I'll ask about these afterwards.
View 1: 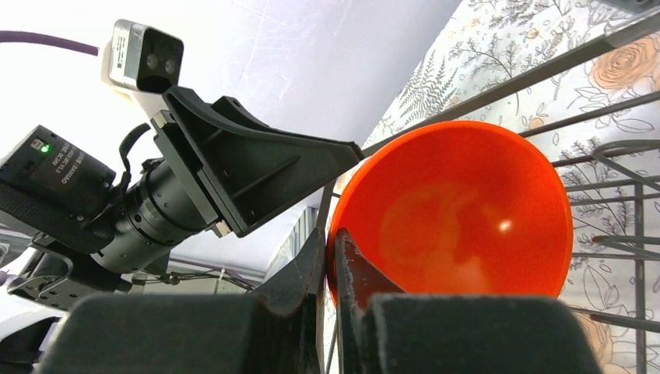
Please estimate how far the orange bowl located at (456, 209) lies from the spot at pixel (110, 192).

9.1 inches

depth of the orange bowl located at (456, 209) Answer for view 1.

6.6 inches

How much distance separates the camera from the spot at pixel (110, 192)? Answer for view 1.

9.4 inches

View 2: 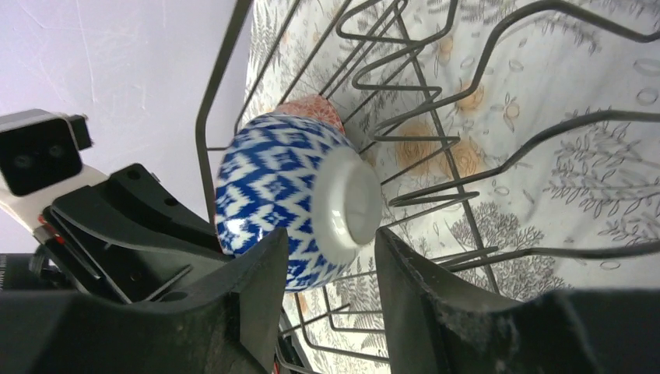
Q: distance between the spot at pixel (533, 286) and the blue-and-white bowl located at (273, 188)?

5.8 inches

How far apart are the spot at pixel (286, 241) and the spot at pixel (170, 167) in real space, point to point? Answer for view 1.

23.3 inches

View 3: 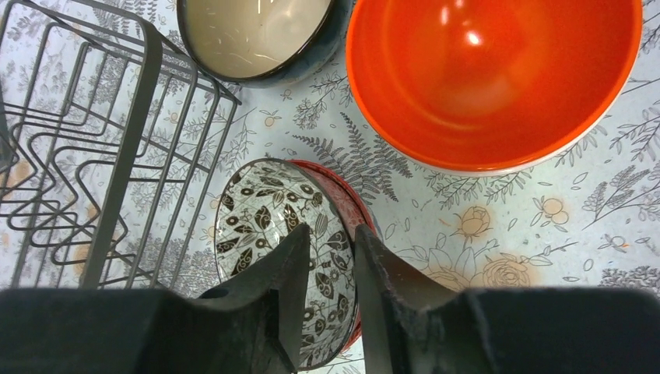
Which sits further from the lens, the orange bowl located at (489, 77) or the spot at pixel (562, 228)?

the spot at pixel (562, 228)

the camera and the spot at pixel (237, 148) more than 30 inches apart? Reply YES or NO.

NO

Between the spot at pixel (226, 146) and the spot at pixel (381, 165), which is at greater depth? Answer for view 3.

the spot at pixel (226, 146)

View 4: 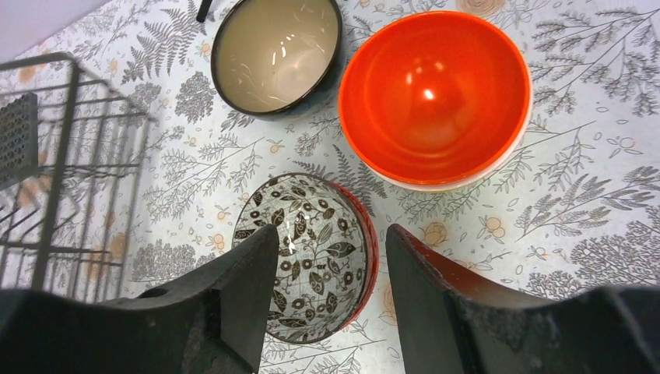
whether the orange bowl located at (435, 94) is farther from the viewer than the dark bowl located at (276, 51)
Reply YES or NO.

NO

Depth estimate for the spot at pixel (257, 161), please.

13.5 inches

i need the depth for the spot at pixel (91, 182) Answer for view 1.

8.9 inches

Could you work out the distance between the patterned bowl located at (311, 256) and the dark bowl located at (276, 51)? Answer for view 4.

7.7 inches

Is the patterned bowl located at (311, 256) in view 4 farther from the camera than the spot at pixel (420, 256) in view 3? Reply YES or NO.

YES

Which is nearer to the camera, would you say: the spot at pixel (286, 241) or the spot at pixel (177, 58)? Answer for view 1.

the spot at pixel (177, 58)

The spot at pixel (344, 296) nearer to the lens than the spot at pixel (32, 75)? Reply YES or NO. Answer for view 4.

YES

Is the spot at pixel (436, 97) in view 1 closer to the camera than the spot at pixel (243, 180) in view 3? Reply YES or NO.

NO

